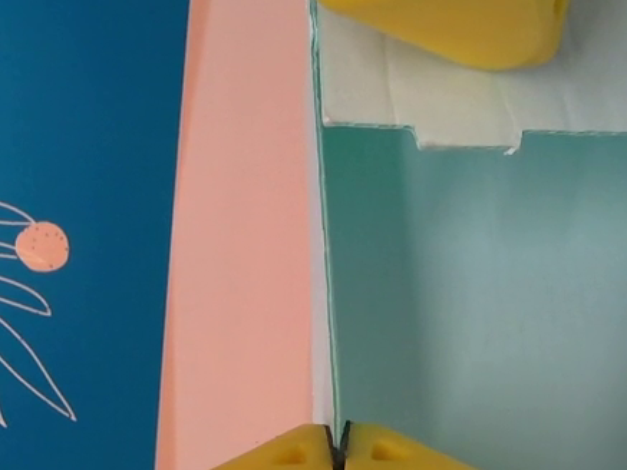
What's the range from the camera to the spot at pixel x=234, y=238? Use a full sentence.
Looking through the camera, the spot at pixel x=234, y=238 is about 442 millimetres away.
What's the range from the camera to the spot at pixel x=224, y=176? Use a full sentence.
Looking through the camera, the spot at pixel x=224, y=176 is about 437 millimetres away.
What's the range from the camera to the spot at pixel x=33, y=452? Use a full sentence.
Looking through the camera, the spot at pixel x=33, y=452 is about 418 millimetres away.
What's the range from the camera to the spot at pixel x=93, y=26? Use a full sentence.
Looking through the camera, the spot at pixel x=93, y=26 is about 410 millimetres away.
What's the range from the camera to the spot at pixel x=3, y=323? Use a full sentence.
Looking through the camera, the spot at pixel x=3, y=323 is about 408 millimetres away.
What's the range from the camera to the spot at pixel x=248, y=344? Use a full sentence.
Looking through the camera, the spot at pixel x=248, y=344 is about 450 millimetres away.
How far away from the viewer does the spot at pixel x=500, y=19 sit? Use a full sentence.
The depth at the spot at pixel x=500, y=19 is 74 millimetres.
